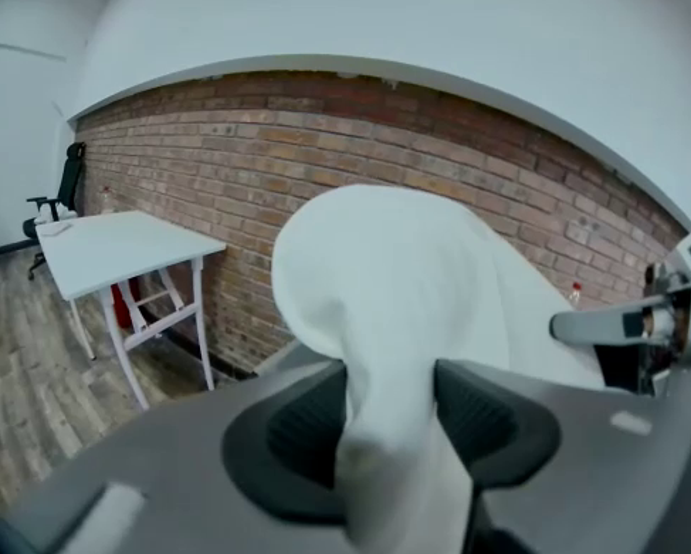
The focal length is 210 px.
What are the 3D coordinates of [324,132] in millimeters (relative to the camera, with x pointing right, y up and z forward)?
(-85, 473, 625)

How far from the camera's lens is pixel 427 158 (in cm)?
56.4

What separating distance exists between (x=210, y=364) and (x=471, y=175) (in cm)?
152.1

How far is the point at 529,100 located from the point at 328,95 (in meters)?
0.62

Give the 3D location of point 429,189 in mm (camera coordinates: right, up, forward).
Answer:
(254, 272, 592)

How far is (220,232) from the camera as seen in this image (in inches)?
33.39

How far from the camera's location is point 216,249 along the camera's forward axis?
799mm

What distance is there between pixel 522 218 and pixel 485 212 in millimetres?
135

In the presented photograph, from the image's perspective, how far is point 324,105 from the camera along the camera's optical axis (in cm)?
59.6

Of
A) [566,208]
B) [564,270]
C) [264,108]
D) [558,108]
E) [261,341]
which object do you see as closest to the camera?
[558,108]

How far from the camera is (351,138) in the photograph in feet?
2.00

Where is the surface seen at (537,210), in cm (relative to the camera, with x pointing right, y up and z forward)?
(61.9, 21.2, 50.6)

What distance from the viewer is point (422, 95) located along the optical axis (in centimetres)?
50.2

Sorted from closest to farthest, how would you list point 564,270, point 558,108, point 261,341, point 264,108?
point 558,108 < point 564,270 < point 264,108 < point 261,341

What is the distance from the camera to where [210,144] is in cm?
75.0

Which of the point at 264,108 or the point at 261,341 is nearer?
the point at 264,108

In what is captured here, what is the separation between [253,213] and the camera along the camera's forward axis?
781mm

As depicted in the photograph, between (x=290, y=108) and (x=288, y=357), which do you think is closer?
(x=288, y=357)

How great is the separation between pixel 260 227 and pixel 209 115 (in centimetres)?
56.4

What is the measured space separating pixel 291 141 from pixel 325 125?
5.20 inches

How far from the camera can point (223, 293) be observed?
0.94 metres

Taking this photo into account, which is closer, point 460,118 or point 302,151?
point 460,118

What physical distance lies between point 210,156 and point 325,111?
1.726ft
